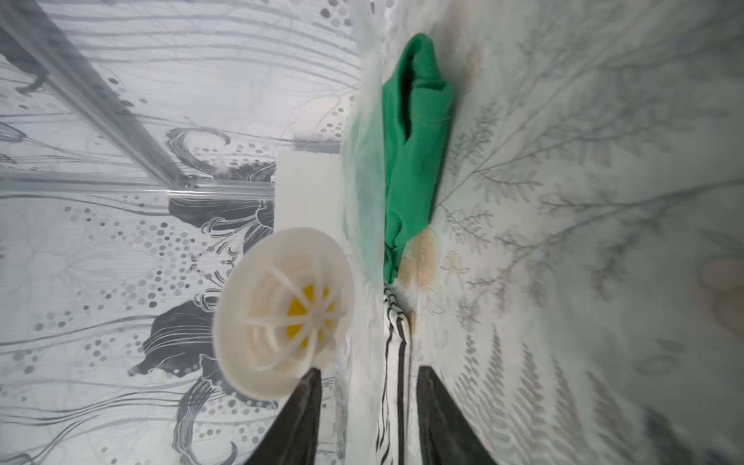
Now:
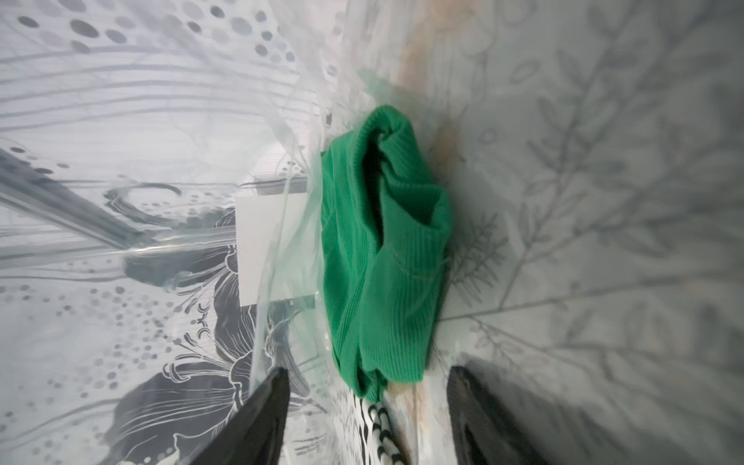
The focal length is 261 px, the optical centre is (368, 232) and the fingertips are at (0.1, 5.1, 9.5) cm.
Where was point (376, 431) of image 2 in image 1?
[386, 302]
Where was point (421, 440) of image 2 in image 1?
[421, 301]
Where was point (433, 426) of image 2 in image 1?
[438, 277]
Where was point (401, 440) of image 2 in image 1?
[404, 306]
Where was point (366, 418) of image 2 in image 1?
[378, 305]
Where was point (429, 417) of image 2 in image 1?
[436, 273]
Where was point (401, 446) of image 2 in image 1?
[404, 309]
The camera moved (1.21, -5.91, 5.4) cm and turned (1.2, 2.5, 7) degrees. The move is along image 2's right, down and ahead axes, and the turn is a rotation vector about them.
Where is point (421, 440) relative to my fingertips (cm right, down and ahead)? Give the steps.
In image 1: (421, 301)
Lens distortion: small
With the camera's turn undone = (421, 301) rotated by (-1.2, -2.5, -7) degrees = (418, 300)
Disparity in y = 300 − 440 = -140 px
Pixels from centre = 300 − 232 = 68 px
Depth = (focal length × move down − pixels from centre × move ahead) ÷ disparity = (261 × (-5.91) − 68 × 5.4) ÷ (-140) = (-1542.51 − 367.2) ÷ (-140) = -1909.71 ÷ (-140) = 13.6 cm
Right of the camera ≈ 2.8 cm
Down from the camera ≈ 10.1 cm
Offset = (right, down, depth) − fingertips = (2.8, 10.1, 13.6) − (0.1, 5.1, 9.5) = (2.7, 5.0, 4.1) cm
Between the fingers? no
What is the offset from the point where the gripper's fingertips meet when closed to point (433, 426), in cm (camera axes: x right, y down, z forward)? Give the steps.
In image 1: (438, 277)
Lens distortion: small
With the camera's turn undone = (438, 277) rotated by (-1.2, -2.5, -7) degrees = (431, 274)
Disparity in y = 274 − 426 = -152 px
Pixels from centre = 274 − 232 = 42 px
Depth = (focal length × move down − pixels from centre × move ahead) ÷ disparity = (261 × (-5.91) − 42 × 5.4) ÷ (-152) = (-1542.51 − 226.8) ÷ (-152) = -1769.31 ÷ (-152) = 11.6 cm
Right of the camera ≈ 2.9 cm
Down from the camera ≈ 8.1 cm
Offset = (right, down, depth) − fingertips = (2.9, 8.1, 11.6) − (0.1, 5.1, 9.5) = (2.8, 3.0, 2.1) cm
Between the fingers? no
